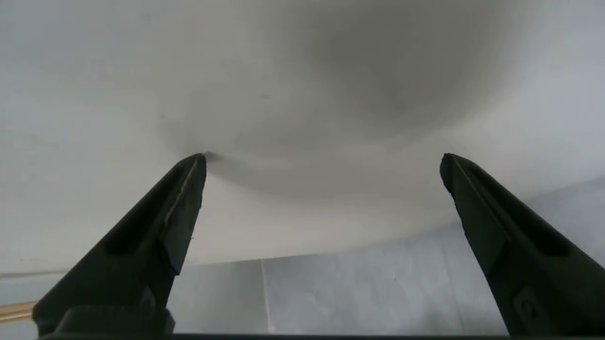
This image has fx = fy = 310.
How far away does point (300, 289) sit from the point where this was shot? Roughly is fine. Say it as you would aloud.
thirty-five inches
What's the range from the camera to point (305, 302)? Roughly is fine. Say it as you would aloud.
thirty-four inches
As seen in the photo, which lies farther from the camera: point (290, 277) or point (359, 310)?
point (290, 277)
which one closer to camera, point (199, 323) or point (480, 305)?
point (480, 305)
